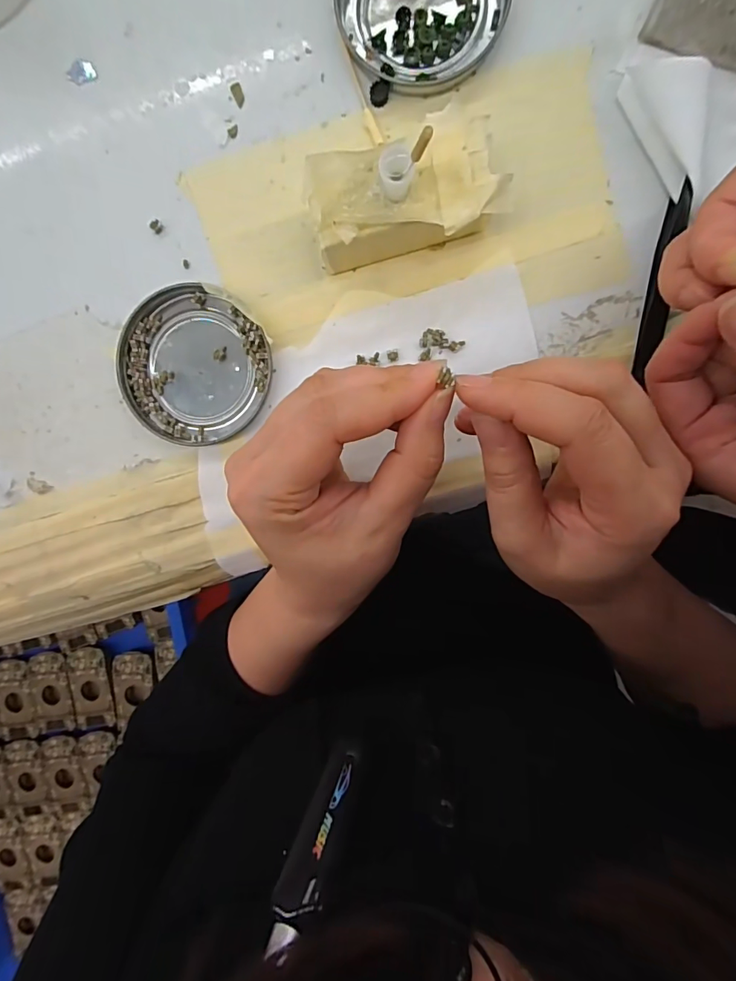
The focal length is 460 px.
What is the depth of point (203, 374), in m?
0.238
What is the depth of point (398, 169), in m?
0.184
